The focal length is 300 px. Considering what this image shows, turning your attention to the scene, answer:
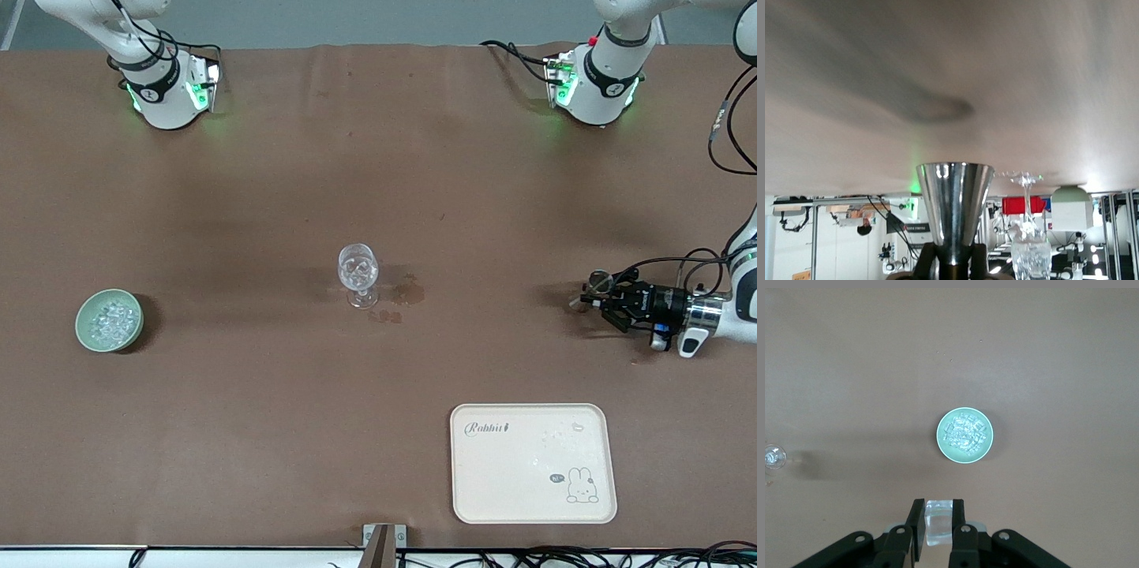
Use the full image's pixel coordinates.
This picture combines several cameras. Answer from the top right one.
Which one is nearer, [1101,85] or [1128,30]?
[1128,30]

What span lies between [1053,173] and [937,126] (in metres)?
0.380

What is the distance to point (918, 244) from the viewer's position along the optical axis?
112.2 cm

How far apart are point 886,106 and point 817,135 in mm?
78

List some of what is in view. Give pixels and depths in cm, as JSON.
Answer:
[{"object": "shiny metal measuring cup", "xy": [954, 209], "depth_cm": 13.5}]

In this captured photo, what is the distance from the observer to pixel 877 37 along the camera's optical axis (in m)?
0.084

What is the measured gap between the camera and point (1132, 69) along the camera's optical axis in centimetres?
10.5

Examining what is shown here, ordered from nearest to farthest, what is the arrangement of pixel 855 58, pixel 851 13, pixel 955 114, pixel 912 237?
pixel 851 13 → pixel 855 58 → pixel 955 114 → pixel 912 237

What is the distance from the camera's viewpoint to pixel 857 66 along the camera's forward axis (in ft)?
0.330

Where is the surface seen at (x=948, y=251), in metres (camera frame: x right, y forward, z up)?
(-0.002, 0.136, -0.053)

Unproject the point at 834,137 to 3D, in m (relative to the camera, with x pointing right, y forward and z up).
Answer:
(-0.078, 0.201, 0.001)

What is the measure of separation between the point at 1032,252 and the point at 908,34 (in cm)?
53.3

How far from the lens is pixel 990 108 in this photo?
0.484ft

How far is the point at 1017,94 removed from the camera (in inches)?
5.04

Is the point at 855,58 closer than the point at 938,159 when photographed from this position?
Yes

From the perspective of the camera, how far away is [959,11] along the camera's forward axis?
0.074 meters

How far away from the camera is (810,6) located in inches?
2.82

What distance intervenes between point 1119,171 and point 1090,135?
1.279 ft
